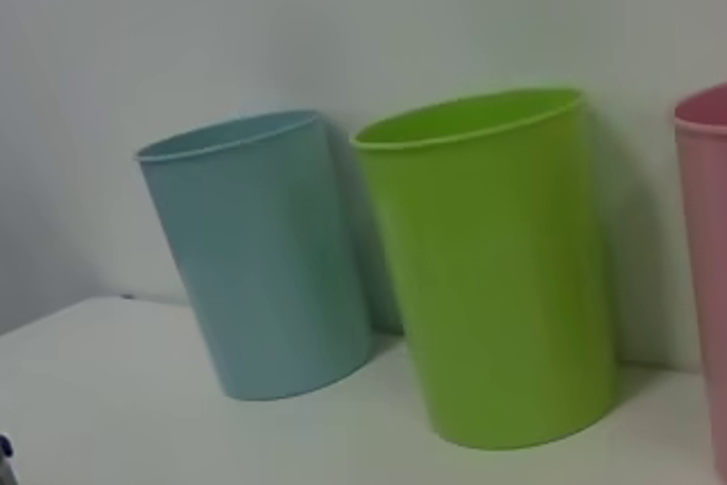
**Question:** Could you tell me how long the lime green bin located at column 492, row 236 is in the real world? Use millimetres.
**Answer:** Best guess, 251 mm.

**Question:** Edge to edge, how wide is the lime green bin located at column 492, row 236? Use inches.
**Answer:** Around 5.5 in, I'd say.

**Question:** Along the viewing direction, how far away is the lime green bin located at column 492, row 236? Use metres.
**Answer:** Its depth is about 0.543 m.

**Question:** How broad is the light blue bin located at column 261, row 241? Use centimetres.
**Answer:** Just about 14.0 cm.

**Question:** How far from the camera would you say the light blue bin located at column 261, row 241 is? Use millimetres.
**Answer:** Maybe 705 mm.

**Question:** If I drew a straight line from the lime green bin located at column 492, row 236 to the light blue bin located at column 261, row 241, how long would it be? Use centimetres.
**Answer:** About 24.4 cm, straight-line.

